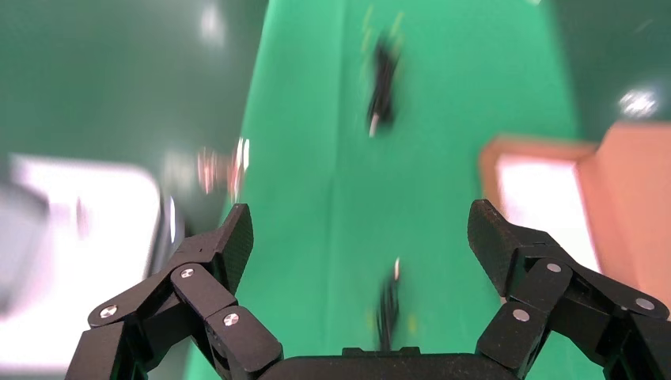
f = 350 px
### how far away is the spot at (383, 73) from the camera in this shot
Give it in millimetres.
652 millimetres

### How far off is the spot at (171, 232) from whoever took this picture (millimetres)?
477 millimetres

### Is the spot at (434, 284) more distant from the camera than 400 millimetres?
Yes

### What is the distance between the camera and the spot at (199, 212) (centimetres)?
49.4 centimetres

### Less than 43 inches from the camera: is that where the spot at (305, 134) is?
Yes

